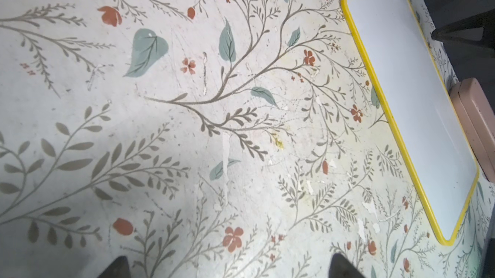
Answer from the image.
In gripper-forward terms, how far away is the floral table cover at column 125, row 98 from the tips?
0.061 m
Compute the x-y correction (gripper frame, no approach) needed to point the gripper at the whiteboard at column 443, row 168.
right: 0.288 m and down: 0.109 m
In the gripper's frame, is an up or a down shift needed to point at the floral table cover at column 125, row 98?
up
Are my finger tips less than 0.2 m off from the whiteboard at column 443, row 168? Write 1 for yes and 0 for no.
0
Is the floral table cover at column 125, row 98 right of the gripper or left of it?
left
